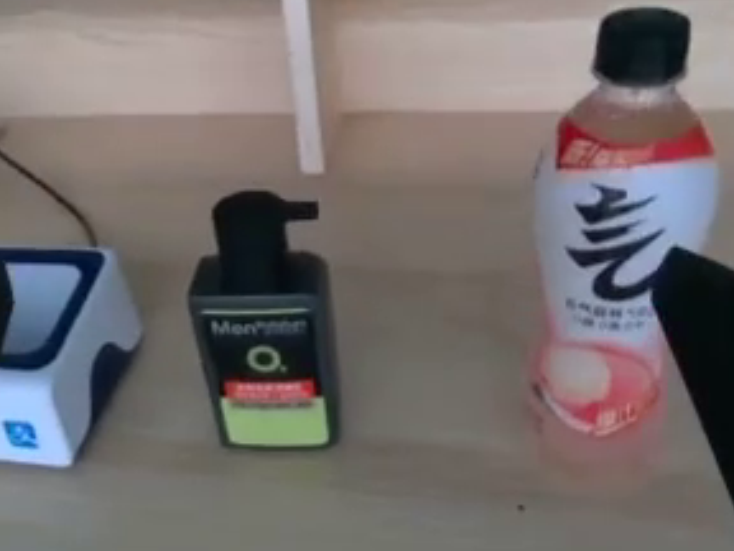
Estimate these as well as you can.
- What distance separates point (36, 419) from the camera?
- about 39.8 centimetres
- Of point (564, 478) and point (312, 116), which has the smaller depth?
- point (564, 478)
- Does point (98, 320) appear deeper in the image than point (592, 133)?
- yes
